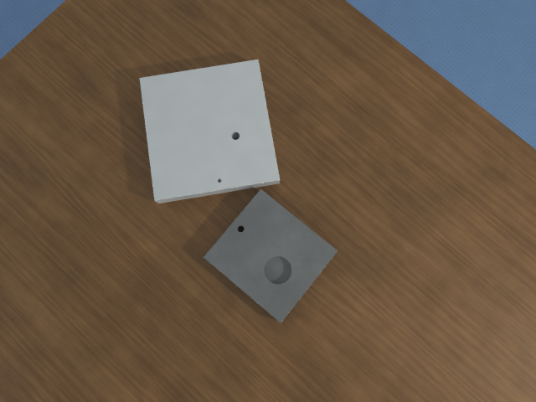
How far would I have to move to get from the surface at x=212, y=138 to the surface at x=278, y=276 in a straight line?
approx. 19 cm
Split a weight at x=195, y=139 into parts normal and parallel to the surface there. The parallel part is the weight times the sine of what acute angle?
approx. 0°
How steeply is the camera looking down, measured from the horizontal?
approx. 80°
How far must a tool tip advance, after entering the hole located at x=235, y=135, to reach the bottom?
approx. 2 cm
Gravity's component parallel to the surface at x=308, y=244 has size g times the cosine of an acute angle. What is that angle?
approx. 90°
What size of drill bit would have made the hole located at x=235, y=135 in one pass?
approx. 1 cm
